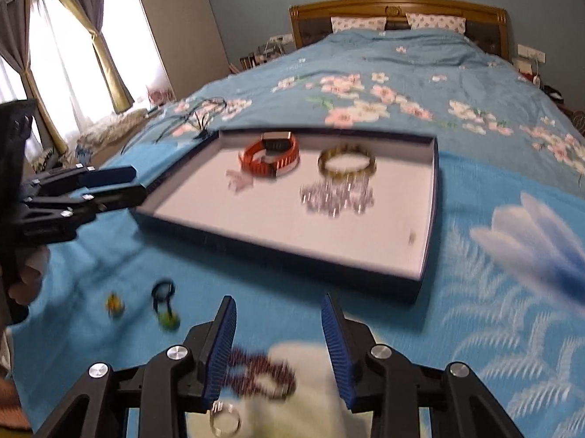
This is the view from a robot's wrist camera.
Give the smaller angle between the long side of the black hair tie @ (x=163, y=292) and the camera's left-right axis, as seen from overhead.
60 deg
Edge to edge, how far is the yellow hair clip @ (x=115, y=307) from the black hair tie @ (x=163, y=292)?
2.9 cm
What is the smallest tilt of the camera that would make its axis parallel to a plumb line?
49 deg
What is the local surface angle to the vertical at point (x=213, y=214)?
89 deg
